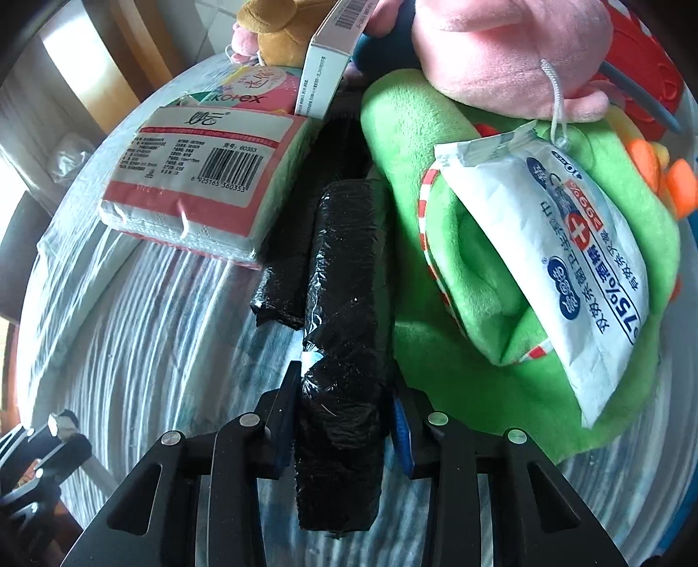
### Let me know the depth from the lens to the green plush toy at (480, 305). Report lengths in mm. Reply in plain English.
Seen from the camera, the green plush toy at (480, 305) lies at a depth of 91 mm.

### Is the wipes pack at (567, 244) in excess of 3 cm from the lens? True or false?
true

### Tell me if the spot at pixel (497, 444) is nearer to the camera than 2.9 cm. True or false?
false

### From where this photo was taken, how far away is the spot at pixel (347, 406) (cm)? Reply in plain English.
From the lens, the spot at pixel (347, 406) is about 8.9 cm away.

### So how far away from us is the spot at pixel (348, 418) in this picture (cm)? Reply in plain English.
From the lens, the spot at pixel (348, 418) is about 8.8 cm away.

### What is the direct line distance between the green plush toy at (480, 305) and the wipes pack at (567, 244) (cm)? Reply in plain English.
Taking depth into account, the green plush toy at (480, 305) and the wipes pack at (567, 244) are 4.0 cm apart.

